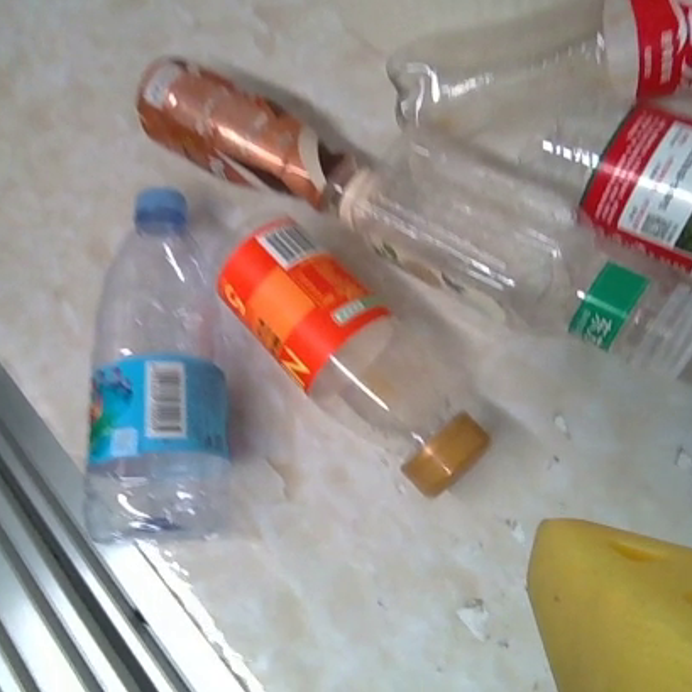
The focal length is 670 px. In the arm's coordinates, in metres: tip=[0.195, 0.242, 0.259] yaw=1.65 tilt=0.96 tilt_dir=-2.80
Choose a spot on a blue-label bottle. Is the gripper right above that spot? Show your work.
Blue-label bottle: at (154, 398)
Where the gripper would land: (443, 603)
Error right in the picture ≈ -0.114 m
Error up in the picture ≈ 0.089 m
Picture right, in the arm's axes = (cos(yaw), sin(yaw)) = (cos(1.65), sin(1.65)) = (-0.079, 0.997)
Picture up, in the arm's axes = (-sin(yaw), cos(yaw)) = (-0.997, -0.079)
Move = error right × picture right + error up × picture up = -0.114 × (-0.079, 0.997) + 0.089 × (-0.997, -0.079) = (-0.080, -0.121) m
New position = tip + move = (0.195, 0.242) + (-0.080, -0.121) = (0.115, 0.121) m
Distance to move = √((-0.080)² + (-0.121)²) = 0.145 m
Lined up (within 0.02 m)? 0.145 ≥ 0.02, so no
